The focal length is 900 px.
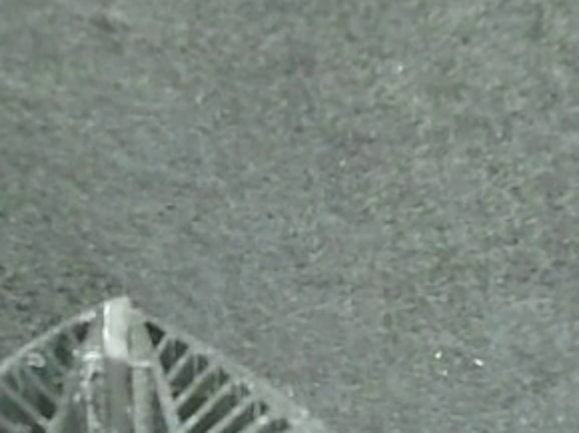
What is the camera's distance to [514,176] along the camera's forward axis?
12.6 cm

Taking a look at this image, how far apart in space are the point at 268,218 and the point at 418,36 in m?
0.032

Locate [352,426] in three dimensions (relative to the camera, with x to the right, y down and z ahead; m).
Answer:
(0.009, 0.029, 0.125)

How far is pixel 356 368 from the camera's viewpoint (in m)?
0.125

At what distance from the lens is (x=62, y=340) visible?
11.2cm

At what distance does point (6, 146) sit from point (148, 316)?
30 mm

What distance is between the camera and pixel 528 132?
12.5 centimetres

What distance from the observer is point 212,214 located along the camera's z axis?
0.121 m

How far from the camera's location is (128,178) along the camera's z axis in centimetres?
12.0

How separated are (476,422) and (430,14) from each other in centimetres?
5.6

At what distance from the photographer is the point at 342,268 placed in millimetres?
124

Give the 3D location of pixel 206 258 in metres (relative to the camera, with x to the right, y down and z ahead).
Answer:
(-0.011, 0.006, 0.121)

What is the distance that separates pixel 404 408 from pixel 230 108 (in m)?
0.047

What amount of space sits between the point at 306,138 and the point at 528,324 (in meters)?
0.040

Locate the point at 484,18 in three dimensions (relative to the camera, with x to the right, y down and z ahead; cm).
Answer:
(2.6, -2.7, 12.4)

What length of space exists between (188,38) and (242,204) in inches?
0.92

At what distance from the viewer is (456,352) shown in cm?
12.6

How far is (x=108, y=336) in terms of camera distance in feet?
0.378
